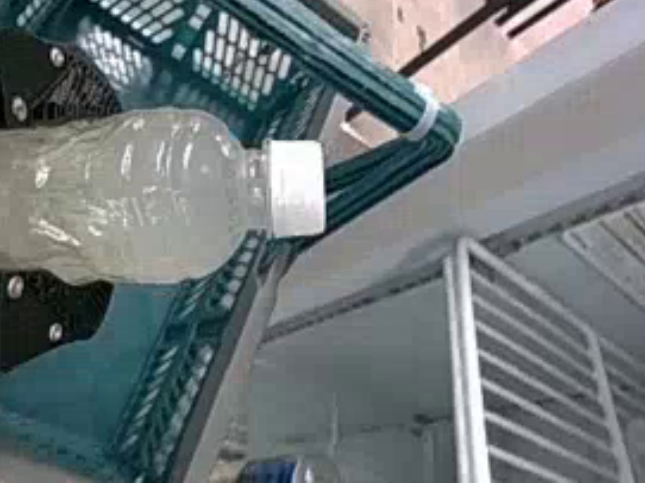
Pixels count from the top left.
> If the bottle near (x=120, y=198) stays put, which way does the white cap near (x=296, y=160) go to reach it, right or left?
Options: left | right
left
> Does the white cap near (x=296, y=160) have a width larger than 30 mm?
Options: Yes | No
No
